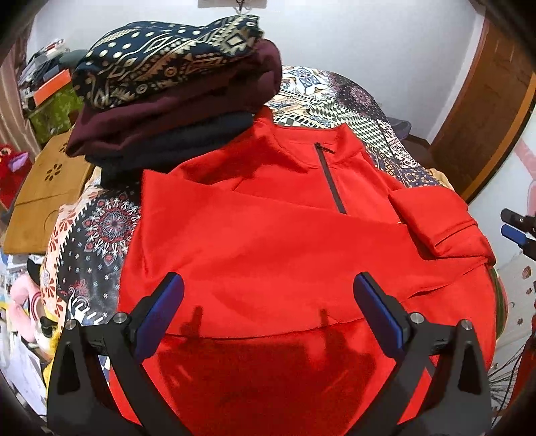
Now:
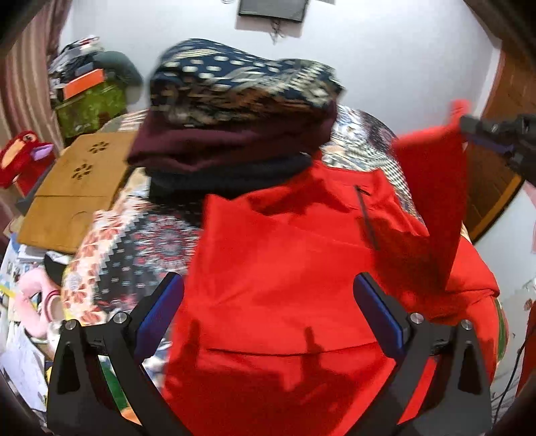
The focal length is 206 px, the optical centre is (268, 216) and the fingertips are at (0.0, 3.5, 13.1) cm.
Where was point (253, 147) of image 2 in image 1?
[174, 113]
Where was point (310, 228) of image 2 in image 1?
[261, 192]
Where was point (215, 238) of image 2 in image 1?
[152, 215]
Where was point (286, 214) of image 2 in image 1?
[230, 180]
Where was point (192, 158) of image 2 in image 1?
[121, 137]
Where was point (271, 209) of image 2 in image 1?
[212, 176]
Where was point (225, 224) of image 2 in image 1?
[161, 199]
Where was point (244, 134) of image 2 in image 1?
[162, 102]
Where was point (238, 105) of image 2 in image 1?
[151, 74]
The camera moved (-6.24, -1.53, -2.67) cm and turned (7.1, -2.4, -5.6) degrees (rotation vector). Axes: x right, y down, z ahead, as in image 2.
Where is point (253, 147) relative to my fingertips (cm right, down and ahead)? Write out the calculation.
Same point in image 1: (174, 113)
Lens distortion: too large to triangulate
Estimated depth: about 22.5 cm
Right of the camera: about -1.7 cm
Down from the camera: about -7.9 cm
From the fingertips = (right, down, depth) - fingertips = (-1.7, -7.9, 22.5) - (0.0, 3.5, 13.1) = (-1.7, -11.4, 9.4) cm
If I closed now, would that point be between the fingertips? no
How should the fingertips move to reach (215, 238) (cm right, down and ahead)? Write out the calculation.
Same point in image 1: (152, 215)
Lens distortion: too large to triangulate
Estimated depth: about 24.1 cm
Right of the camera: about -6.4 cm
Down from the camera: about 2.7 cm
From the fingertips = (right, down, depth) - fingertips = (-6.4, 2.7, 24.1) - (0.0, 3.5, 13.1) = (-6.4, -0.8, 11.0) cm
If I closed now, would that point be between the fingertips? no
